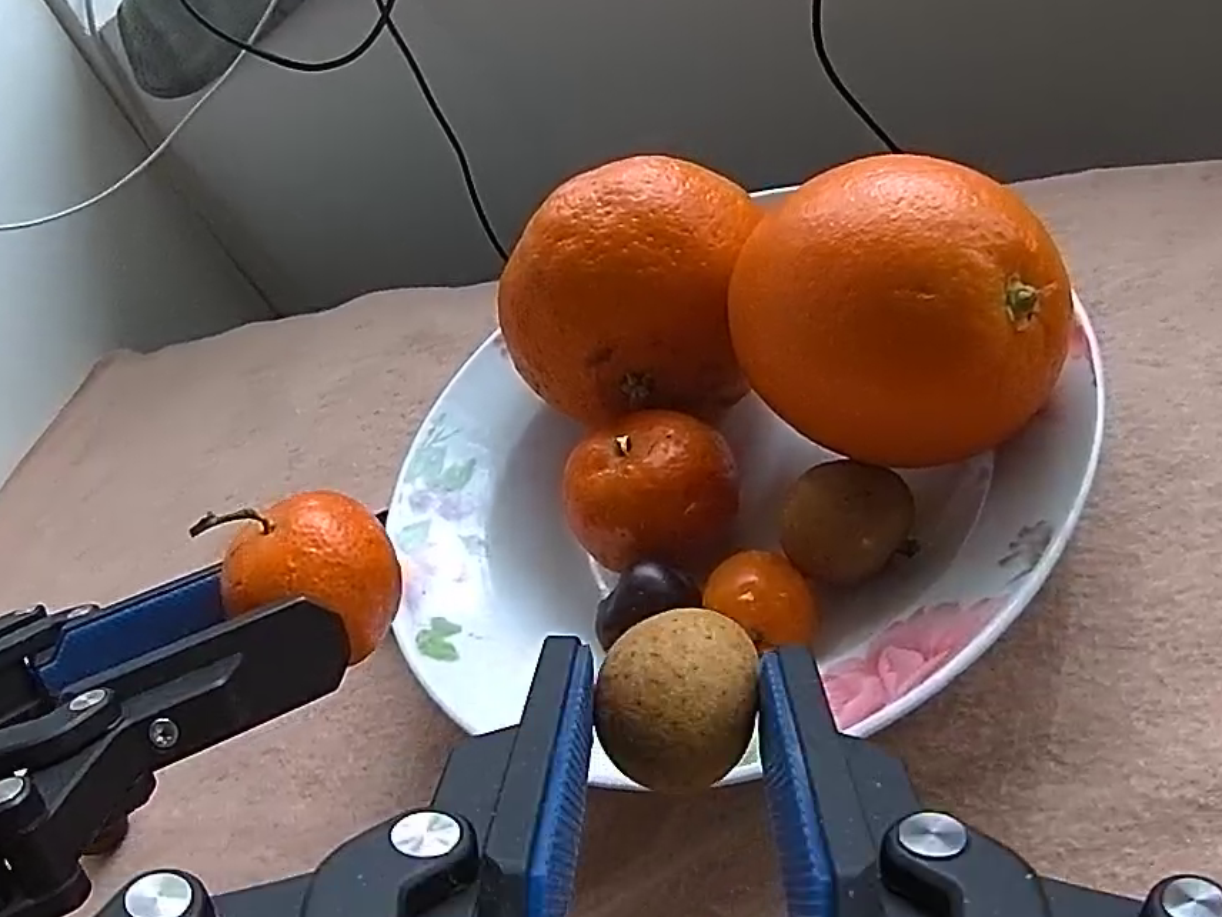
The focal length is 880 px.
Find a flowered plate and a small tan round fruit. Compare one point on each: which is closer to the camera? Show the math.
Flowered plate: pixel (497, 577), depth ≈ 21.7 cm
Small tan round fruit: pixel (678, 674), depth ≈ 11.9 cm
Comparison: 11.9 < 21.7
Closer: small tan round fruit
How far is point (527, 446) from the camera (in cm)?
24.8
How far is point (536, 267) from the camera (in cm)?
20.7
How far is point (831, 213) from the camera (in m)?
0.158
